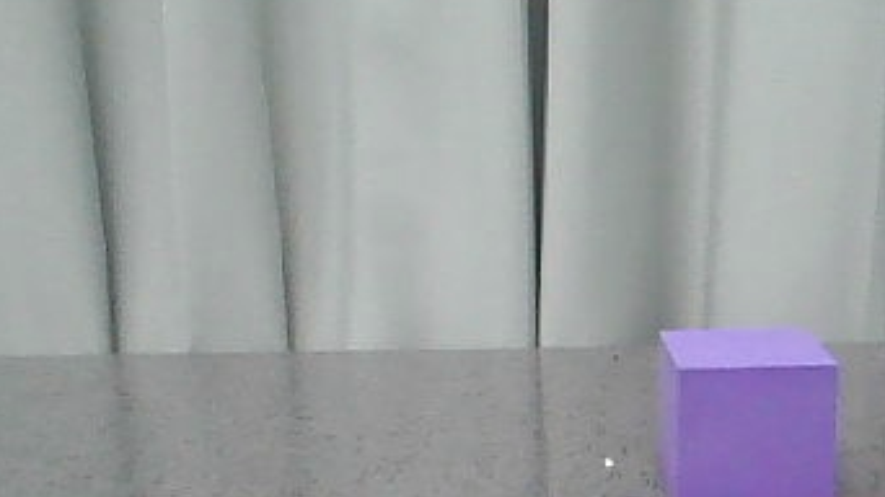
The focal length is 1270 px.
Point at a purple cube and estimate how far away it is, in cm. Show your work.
Pixel: (746, 389)
Edge pixels: (663, 424), (837, 424)
Apparent span = 837 − 663 = 174 px
Physical span ≈ 6.5 cm
Distance from the camera = focal length × physical span / apparent span = 1270 × 6.5 / 174 = 47.4 cm
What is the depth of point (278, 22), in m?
0.69
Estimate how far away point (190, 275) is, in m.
0.72
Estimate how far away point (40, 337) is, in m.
0.72
